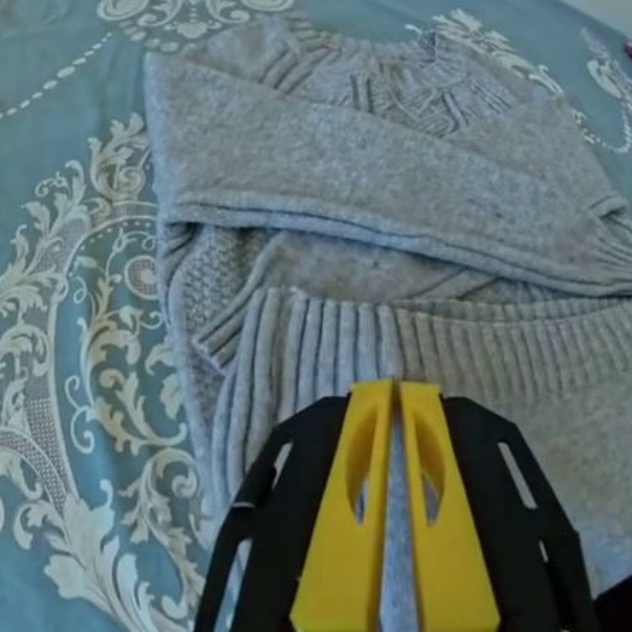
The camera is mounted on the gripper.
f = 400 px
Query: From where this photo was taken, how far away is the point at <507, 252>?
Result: 10.3 inches
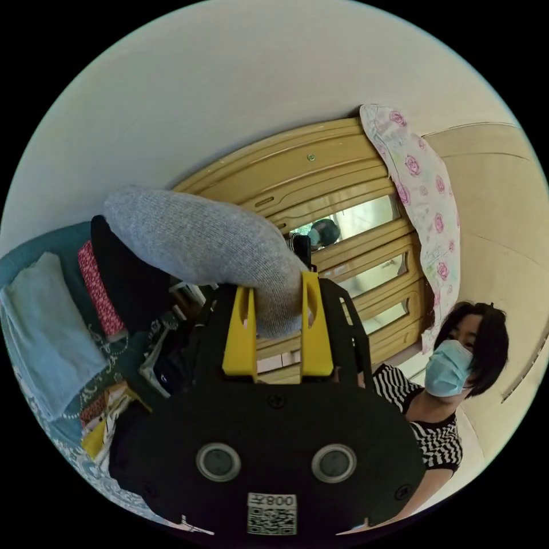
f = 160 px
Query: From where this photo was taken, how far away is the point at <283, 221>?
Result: 19.5 inches
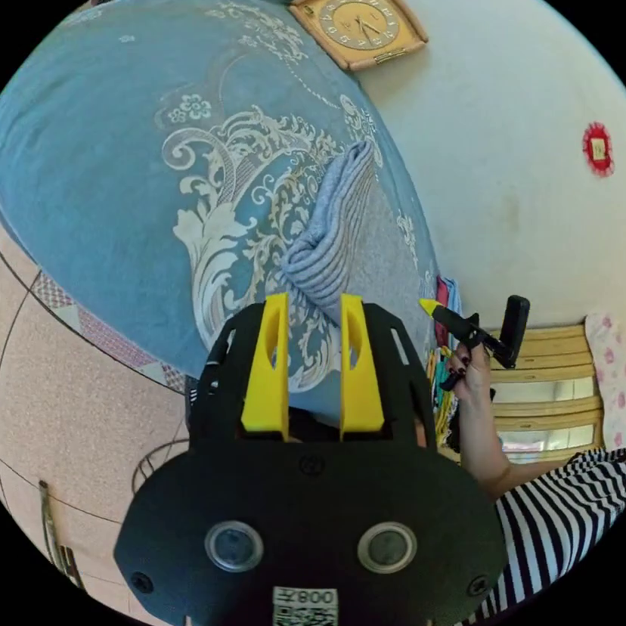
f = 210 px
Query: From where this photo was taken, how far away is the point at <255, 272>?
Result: 6.8 inches
